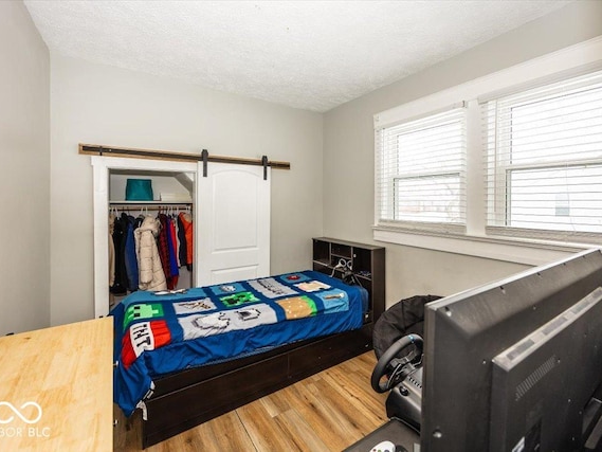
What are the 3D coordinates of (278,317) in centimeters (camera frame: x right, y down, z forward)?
(-17, 69, 227)

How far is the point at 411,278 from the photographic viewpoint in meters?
2.82

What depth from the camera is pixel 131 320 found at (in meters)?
2.07

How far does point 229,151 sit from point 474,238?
8.24 feet

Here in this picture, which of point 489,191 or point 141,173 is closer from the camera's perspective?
point 489,191

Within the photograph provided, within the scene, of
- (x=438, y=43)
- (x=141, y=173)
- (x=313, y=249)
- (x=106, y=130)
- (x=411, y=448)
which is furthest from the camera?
(x=313, y=249)

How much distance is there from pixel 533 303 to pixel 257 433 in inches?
75.4

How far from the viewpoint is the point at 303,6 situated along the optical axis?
183cm

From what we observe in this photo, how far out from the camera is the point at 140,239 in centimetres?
303

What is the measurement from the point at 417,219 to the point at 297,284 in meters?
1.32

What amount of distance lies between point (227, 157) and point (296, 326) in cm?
193

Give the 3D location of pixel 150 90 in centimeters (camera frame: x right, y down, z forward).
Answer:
(-140, -127, 283)

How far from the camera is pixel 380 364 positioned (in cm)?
121

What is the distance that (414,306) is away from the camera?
2.49 meters

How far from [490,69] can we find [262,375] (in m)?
2.80

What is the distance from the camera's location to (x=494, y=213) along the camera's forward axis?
7.23ft

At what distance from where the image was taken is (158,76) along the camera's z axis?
2846 mm

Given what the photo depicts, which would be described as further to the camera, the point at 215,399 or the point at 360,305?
the point at 360,305

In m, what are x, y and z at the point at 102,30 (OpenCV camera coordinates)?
(-1.38, -1.36, 2.11)

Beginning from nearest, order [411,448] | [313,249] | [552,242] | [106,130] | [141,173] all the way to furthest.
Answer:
[411,448]
[552,242]
[106,130]
[141,173]
[313,249]

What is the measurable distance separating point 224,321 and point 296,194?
6.71 feet

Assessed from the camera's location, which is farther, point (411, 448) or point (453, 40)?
point (453, 40)

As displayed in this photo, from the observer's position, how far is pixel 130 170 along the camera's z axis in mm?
3037
